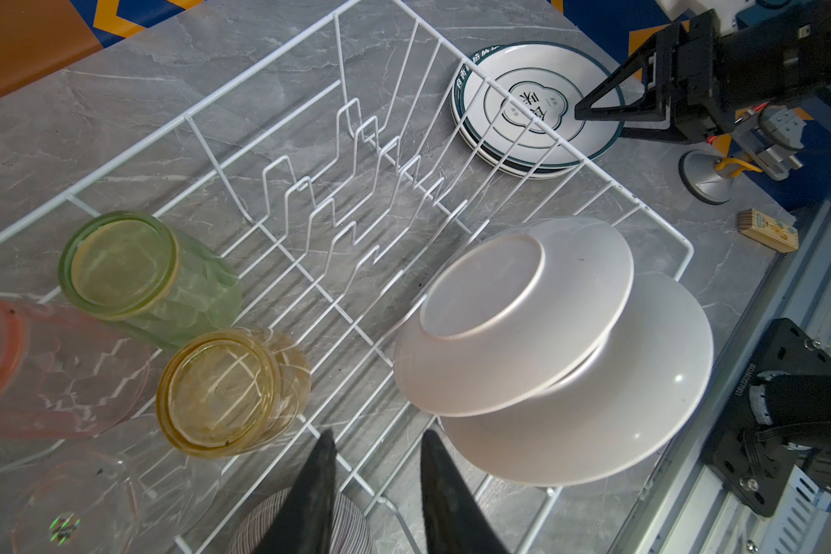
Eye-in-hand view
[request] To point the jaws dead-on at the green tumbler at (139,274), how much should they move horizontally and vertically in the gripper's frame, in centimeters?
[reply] That's 13.9 cm left and 0.5 cm up.
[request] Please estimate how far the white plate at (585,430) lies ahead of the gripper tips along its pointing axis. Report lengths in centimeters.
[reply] That'd be 4.7 cm.
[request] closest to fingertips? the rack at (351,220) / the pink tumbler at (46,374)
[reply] It's the pink tumbler.
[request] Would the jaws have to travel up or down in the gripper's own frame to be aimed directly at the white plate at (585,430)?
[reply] Shift down.
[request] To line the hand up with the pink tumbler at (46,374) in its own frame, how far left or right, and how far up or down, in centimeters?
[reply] Go 19.1 cm left and 4.3 cm down.
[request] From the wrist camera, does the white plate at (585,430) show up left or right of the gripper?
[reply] Pretty sure it's right.
